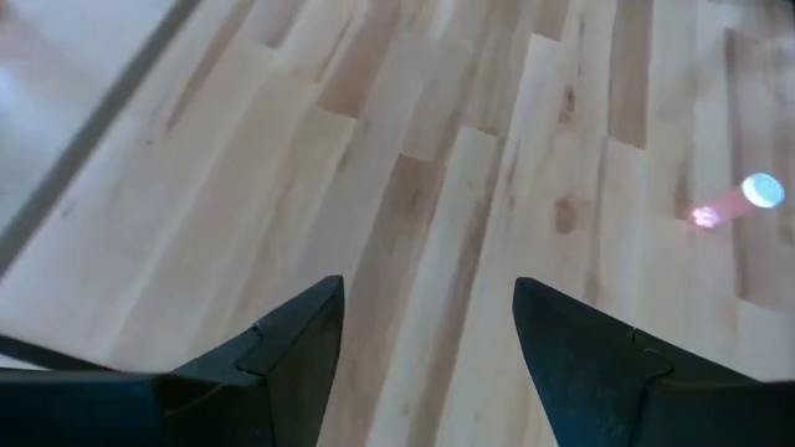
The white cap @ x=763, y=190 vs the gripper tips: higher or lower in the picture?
Higher
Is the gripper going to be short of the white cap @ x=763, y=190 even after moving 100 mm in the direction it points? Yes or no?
Yes
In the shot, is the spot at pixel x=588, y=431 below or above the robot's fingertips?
Below
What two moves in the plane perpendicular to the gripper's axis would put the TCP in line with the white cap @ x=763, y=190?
Right 264 mm, then down 21 mm
